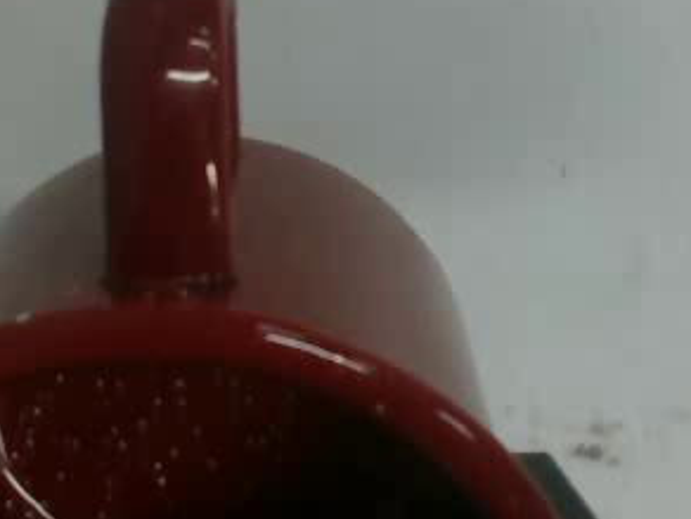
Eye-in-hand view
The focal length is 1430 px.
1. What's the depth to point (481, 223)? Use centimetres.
27.5
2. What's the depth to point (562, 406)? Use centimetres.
27.9
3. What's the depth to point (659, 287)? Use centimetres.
27.5
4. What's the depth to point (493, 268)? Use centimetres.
27.6
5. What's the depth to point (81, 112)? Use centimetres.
27.7
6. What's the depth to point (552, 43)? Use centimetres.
27.1
